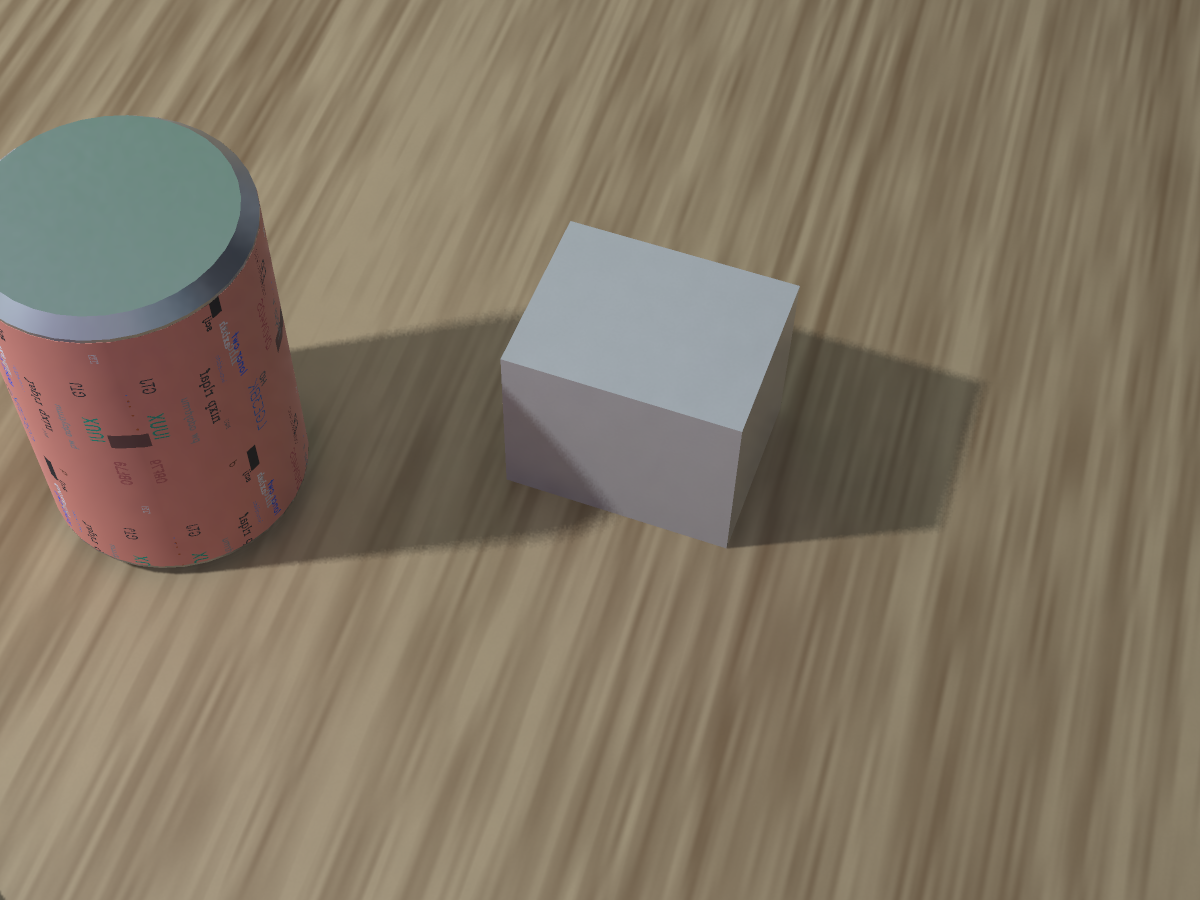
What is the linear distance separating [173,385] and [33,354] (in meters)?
0.034

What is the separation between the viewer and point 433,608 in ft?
1.655

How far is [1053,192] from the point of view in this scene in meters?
0.599

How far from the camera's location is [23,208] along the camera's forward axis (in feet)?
1.446

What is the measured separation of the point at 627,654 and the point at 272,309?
134mm

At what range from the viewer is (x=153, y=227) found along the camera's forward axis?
1.436 feet

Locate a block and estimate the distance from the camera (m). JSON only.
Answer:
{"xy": [646, 381], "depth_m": 0.479}

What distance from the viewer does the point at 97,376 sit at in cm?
43.4

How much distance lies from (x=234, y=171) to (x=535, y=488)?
0.439 ft

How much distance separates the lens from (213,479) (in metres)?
0.479

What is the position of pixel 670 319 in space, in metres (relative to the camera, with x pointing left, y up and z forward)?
(-0.019, 0.035, 0.492)

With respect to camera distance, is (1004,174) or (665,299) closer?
(665,299)

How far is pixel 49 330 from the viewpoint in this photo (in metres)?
0.423

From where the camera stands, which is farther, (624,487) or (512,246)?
(512,246)

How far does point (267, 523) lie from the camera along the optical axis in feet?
1.677

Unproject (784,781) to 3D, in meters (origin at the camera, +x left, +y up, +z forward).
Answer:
(-0.049, -0.087, 0.476)

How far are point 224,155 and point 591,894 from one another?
208mm

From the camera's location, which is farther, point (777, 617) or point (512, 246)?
point (512, 246)
